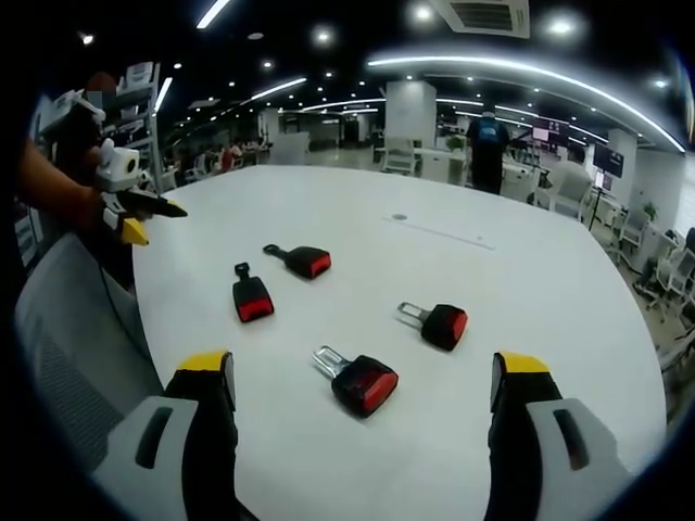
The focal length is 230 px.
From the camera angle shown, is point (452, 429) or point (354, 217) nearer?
point (452, 429)

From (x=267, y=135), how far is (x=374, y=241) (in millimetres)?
6700

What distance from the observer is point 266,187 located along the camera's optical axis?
99.7 centimetres

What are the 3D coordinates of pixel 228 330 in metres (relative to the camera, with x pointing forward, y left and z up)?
(0.264, 0.170, -0.099)

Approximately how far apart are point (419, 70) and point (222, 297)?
5488 millimetres

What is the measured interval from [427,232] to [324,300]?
1.120ft

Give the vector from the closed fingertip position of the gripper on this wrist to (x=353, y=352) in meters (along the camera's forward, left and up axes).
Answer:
(0.122, 0.006, -0.048)

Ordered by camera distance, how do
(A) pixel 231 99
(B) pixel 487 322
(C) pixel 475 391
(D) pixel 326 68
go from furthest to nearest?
(A) pixel 231 99 > (D) pixel 326 68 > (B) pixel 487 322 > (C) pixel 475 391

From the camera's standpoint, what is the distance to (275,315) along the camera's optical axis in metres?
0.30

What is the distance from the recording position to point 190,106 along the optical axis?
394.9 centimetres

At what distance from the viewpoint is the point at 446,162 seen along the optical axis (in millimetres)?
2767

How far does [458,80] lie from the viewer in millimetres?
3587

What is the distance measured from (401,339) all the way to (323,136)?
6.82 metres

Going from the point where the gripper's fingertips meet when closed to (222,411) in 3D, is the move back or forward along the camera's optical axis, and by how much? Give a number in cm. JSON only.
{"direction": "back", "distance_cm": 7.1}

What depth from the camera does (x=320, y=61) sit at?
3698mm

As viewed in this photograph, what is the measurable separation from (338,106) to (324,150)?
4.666 ft

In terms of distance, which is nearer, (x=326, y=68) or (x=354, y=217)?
(x=354, y=217)

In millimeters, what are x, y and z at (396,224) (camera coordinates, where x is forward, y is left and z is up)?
(592, -110, 85)

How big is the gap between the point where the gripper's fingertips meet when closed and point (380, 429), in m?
0.10

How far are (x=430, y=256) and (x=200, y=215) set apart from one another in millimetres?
777

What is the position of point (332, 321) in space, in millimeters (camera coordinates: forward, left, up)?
(292, 29, -85)

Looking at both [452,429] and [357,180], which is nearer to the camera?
[452,429]

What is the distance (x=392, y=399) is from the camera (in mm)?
192

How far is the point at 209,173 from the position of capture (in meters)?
4.15

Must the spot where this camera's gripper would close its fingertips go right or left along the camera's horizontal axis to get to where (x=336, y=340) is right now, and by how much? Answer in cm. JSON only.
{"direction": "left", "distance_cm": 2.7}

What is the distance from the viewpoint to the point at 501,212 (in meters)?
0.76

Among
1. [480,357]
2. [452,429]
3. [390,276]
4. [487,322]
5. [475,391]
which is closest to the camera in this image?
[452,429]
